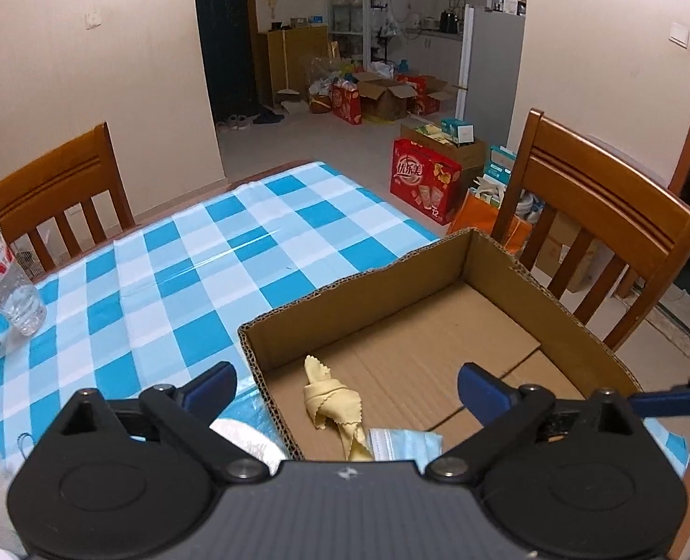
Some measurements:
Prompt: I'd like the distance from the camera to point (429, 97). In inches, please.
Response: About 118.1 in from the camera.

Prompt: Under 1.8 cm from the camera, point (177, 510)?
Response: no

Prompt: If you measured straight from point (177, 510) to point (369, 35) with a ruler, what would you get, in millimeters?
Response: Just about 4022 mm.

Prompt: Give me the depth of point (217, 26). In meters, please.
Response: Roughly 2.732 m.

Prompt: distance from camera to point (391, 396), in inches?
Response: About 11.1 in.

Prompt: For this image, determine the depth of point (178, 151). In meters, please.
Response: It's 1.758 m away.

